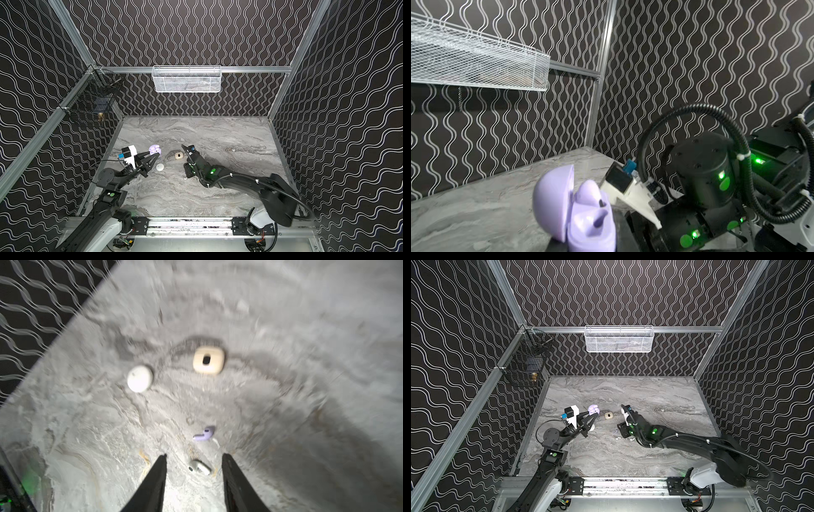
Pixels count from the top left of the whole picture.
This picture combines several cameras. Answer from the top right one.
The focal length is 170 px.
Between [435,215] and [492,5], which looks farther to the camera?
[492,5]

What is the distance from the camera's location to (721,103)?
69.0 cm

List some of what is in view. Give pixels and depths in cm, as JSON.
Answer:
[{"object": "lavender case", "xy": [592, 234], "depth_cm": 7.0}]

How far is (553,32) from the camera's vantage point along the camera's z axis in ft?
2.169

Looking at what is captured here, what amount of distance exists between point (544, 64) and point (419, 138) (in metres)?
0.382

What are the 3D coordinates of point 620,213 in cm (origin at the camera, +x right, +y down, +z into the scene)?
(0.4, 4.2, 8.7)

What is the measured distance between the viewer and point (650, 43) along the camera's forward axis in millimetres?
811

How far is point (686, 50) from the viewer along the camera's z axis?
28.90 inches

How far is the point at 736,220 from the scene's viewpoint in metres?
0.225

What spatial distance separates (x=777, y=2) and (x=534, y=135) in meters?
0.951

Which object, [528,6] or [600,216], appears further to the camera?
[528,6]

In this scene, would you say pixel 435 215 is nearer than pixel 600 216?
No

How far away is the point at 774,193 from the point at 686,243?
0.116 metres

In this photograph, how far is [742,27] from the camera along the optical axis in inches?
25.01

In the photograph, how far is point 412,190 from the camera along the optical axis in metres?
0.401

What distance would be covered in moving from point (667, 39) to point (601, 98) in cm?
43.0

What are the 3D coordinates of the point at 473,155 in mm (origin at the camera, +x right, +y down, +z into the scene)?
(-461, 93, 513)

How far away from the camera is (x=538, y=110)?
69.0 centimetres
